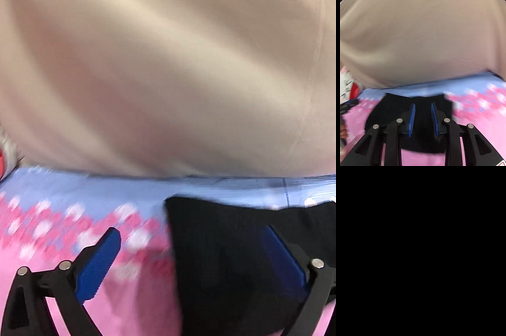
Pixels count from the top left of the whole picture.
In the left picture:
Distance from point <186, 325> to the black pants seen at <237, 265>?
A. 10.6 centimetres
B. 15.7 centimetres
A
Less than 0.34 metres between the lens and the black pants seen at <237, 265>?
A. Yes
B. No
A
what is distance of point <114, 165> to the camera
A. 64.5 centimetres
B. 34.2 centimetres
B
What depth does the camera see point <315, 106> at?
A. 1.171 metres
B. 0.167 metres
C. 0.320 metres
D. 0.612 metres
B
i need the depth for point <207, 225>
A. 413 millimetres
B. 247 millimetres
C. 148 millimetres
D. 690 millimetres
B
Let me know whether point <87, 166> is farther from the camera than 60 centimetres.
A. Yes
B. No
B
